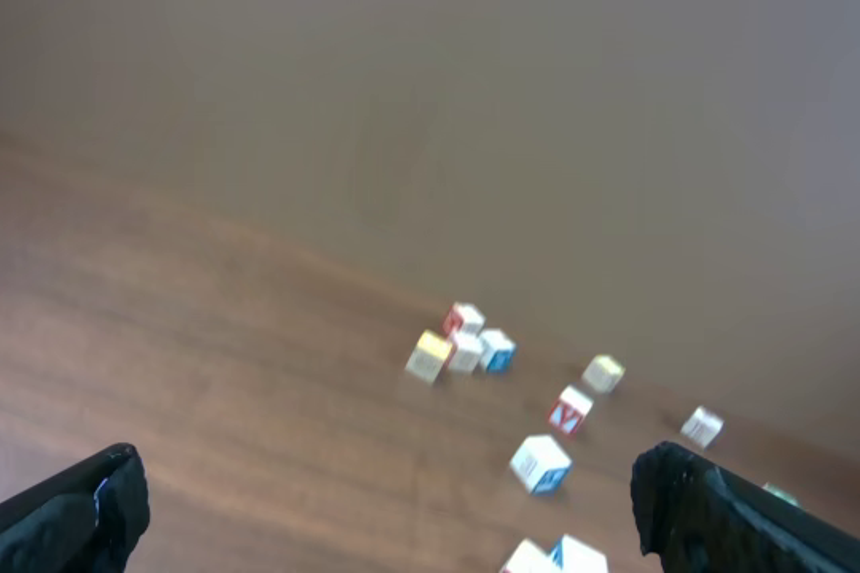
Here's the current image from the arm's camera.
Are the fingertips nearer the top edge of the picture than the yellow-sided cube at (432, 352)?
no
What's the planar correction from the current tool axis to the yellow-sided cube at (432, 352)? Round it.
right 3 cm; down 19 cm
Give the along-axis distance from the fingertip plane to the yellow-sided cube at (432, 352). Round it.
about 33 cm
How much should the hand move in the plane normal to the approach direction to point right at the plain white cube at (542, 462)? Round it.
right 11 cm; down 23 cm
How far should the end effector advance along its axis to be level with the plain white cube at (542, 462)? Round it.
about 23 cm
